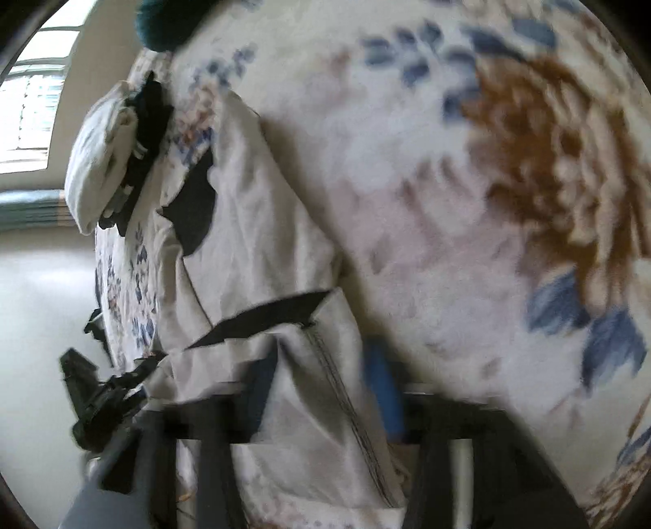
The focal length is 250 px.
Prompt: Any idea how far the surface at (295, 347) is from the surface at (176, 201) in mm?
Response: 265

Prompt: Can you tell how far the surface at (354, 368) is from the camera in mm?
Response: 115

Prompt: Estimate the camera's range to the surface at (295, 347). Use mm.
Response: 120

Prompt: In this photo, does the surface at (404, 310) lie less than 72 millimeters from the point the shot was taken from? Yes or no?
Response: no

